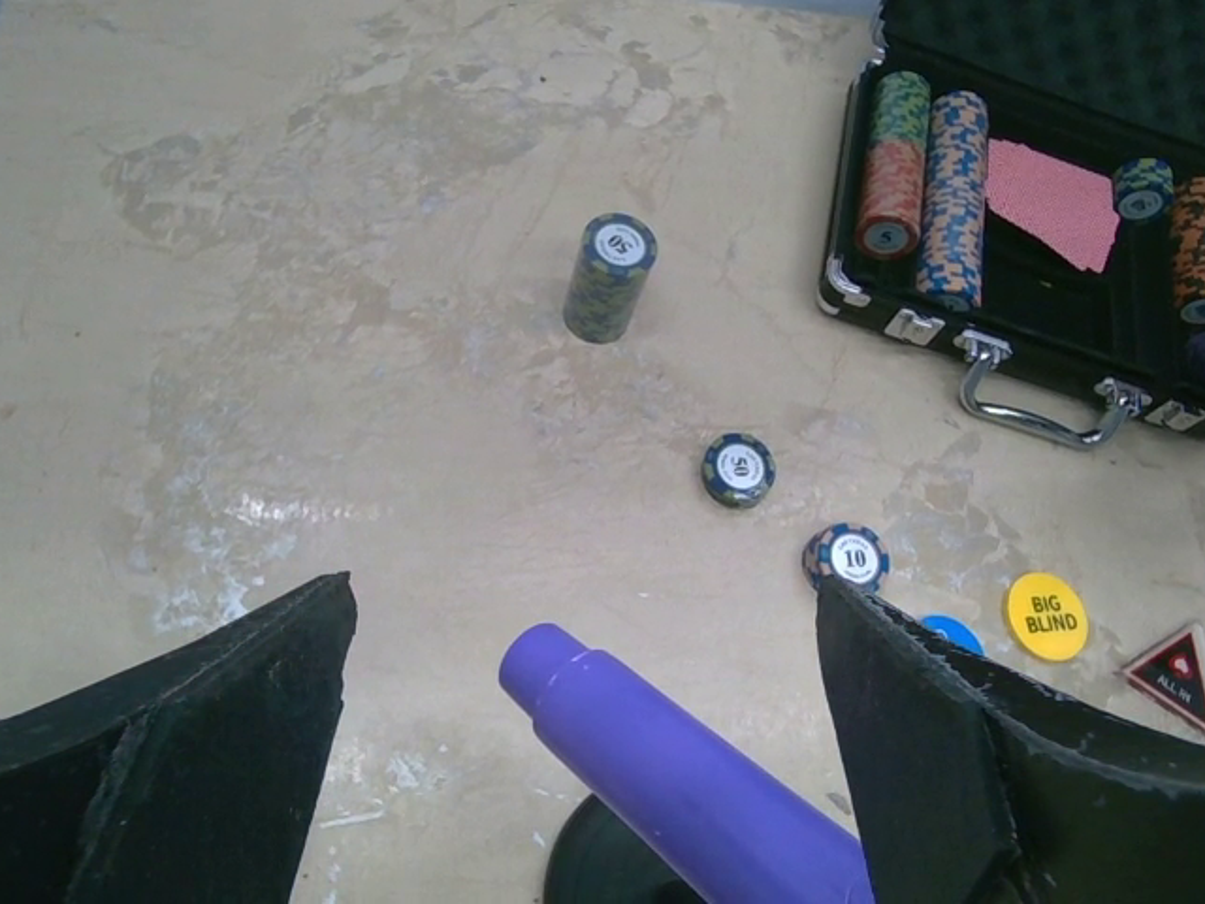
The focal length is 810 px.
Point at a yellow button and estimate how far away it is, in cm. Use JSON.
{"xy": [1045, 613], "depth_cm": 45.4}
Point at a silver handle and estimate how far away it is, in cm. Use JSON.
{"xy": [989, 349], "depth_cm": 48.2}
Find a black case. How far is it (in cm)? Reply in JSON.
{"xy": [1117, 80], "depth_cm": 56.8}
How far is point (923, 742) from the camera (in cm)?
9.7
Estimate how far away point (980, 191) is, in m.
0.520
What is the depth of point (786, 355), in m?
0.492
